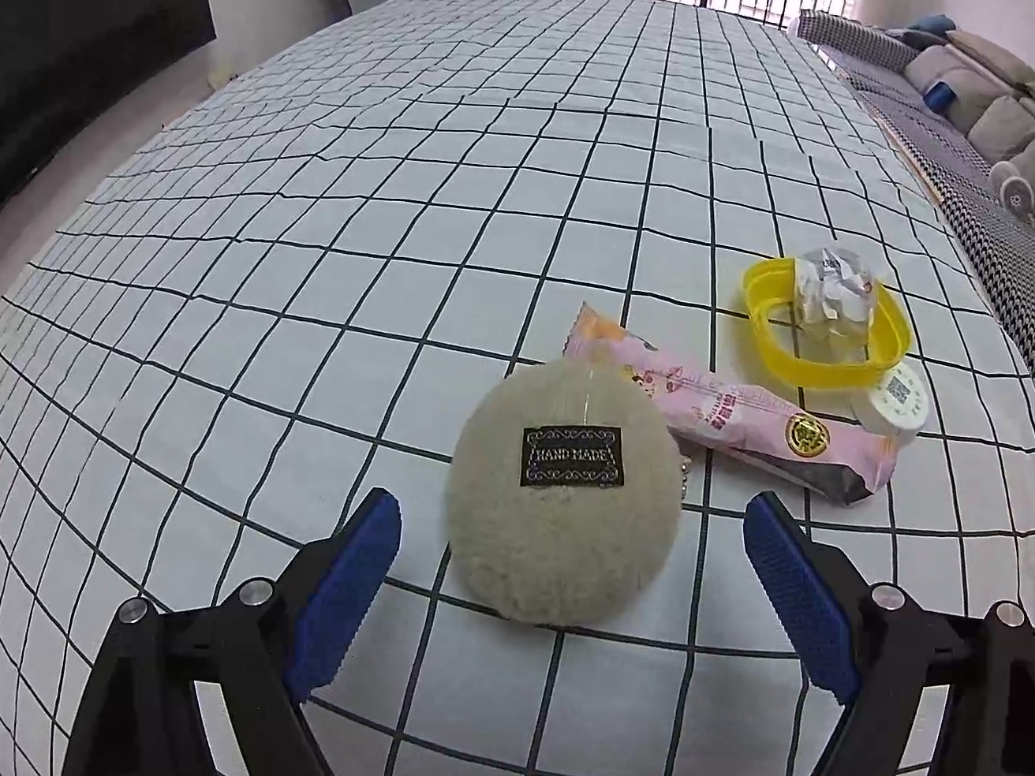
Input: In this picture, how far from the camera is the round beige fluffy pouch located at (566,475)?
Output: 11.0 centimeters
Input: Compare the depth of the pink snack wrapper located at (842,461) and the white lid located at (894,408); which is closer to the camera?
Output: the pink snack wrapper
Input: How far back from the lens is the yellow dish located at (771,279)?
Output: 20.5 centimeters
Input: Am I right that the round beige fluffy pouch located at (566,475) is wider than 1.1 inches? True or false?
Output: true
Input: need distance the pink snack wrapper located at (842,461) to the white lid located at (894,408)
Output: 5.5 centimeters
